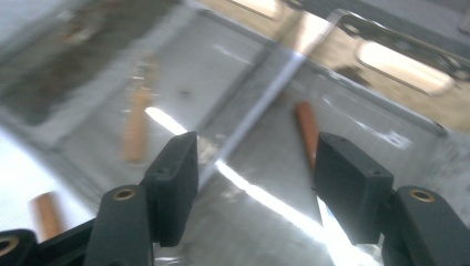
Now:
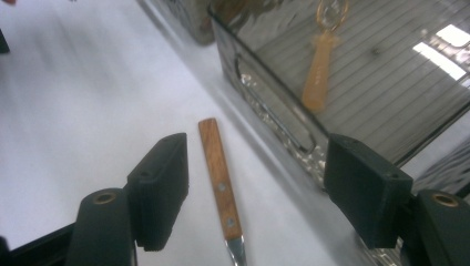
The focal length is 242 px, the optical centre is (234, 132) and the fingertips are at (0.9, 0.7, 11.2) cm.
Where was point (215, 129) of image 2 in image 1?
[48, 202]
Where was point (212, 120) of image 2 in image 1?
[45, 194]
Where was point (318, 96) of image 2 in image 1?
[135, 149]
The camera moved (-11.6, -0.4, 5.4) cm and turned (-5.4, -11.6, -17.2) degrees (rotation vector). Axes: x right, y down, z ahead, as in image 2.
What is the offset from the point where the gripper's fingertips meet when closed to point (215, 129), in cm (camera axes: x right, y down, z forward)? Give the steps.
Same point in image 1: (48, 202)
Lens distortion: small
With the camera's turn undone = (48, 202) rotated by (5.4, 11.6, 17.2) degrees = (110, 128)
Shift in x = 110 - 215 = -105 px
Pixels from centre = 110 - 234 = -124 px
Depth = (focal length * move right - pixels from centre * move ahead) / shift = (242 * (-11.6) - (-124) * 5.4) / (-105) = (-2807.2 - (-669.6)) / (-105) = -2137.6 / (-105) = 20.4 cm
Right of the camera = (x - centre x) * depth / focal length = (215 - 234) * 20.4 / 242 = -1.6 cm
Down from the camera = (y - centre y) * depth / focal length = (129 - 132) * 20.4 / 242 = -0.3 cm
Offset = (right, down, depth) - fingertips = (-1.6, -0.3, 20.4) - (0.9, 0.7, 11.2) = (-2.5, -1.0, 9.2) cm
Would the fingertips close on that exact spot? no
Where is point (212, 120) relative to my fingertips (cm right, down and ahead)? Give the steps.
Same point in image 1: (45, 194)
Lens distortion: small
With the camera's turn undone = (45, 194) rotated by (5.4, 11.6, 17.2) degrees = (110, 120)
Shift in x = 110 - 212 = -102 px
Pixels from centre = 110 - 234 = -124 px
Depth = (focal length * move right - pixels from centre * move ahead) / shift = (242 * (-11.6) - (-124) * 5.4) / (-102) = (-2807.2 - (-669.6)) / (-102) = -2137.6 / (-102) = 21.0 cm
Right of the camera = (x - centre x) * depth / focal length = (212 - 234) * 21.0 / 242 = -1.9 cm
Down from the camera = (y - centre y) * depth / focal length = (120 - 132) * 21.0 / 242 = -1.0 cm
Offset = (right, down, depth) - fingertips = (-1.9, -1.0, 21.0) - (0.9, 0.7, 11.2) = (-2.8, -1.7, 9.8) cm
Would the fingertips close on that exact spot? no
